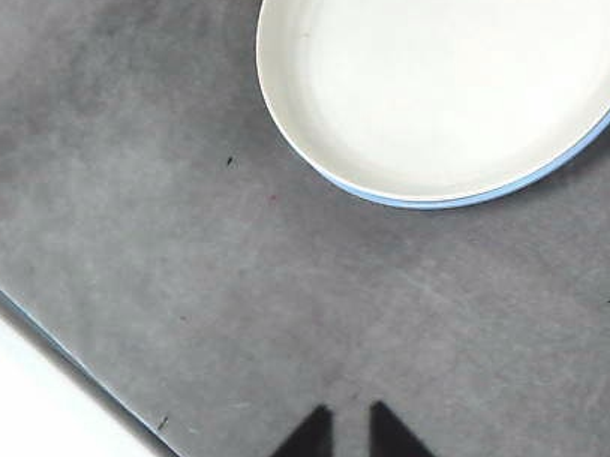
- How far away does the surface at (496, 131) sit from the point where this was shot? (Unit: mm) Roughly is fine.
- Approx. 338 mm.
- depth from camera for the surface at (191, 345)
(Unit: mm) Roughly is fine.
- Approx. 384 mm.
- How far away does the surface at (331, 89) sit from the point where this was shot? (Unit: mm) Roughly is fine.
- Approx. 391 mm.
- When you look at this photo, can you tell me which of the two, the surface at (520, 366) or the surface at (185, 197), is positioned farther away from the camera that took it?
- The surface at (185, 197).
